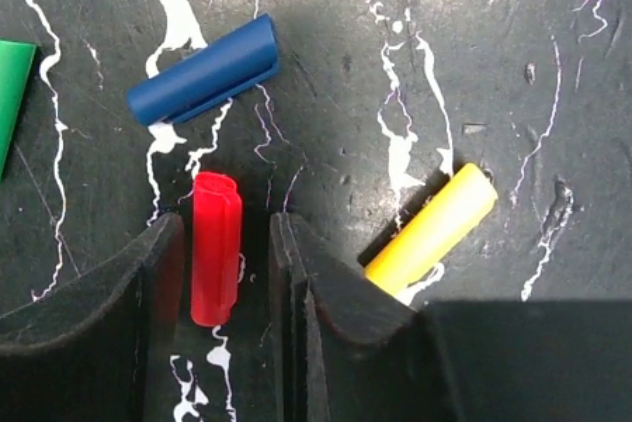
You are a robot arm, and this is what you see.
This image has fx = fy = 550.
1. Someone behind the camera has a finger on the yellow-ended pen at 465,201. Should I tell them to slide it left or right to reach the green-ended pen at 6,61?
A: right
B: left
B
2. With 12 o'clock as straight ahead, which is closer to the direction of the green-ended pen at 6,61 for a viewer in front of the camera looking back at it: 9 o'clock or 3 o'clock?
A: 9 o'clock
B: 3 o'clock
B
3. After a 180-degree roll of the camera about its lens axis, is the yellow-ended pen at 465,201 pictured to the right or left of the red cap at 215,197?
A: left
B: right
A
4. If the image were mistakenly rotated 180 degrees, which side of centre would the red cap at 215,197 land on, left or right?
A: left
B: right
B
